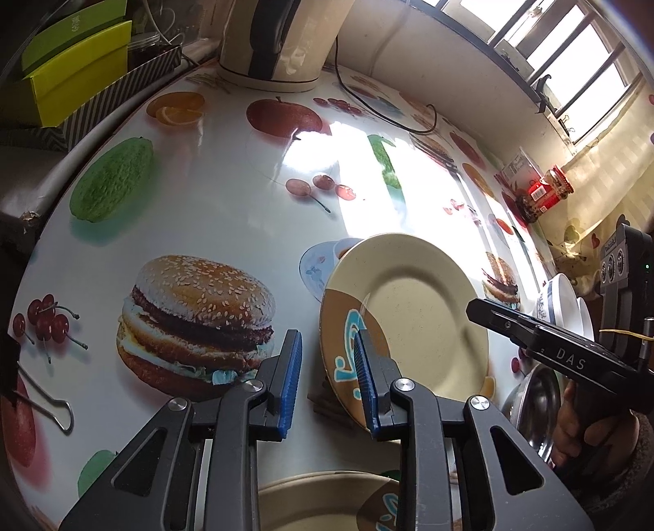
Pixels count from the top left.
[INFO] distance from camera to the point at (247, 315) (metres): 0.14
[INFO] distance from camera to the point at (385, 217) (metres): 0.21
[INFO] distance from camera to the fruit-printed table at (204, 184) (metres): 0.16
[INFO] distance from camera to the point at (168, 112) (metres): 0.18
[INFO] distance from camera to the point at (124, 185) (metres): 0.14
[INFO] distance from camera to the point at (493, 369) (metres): 0.19
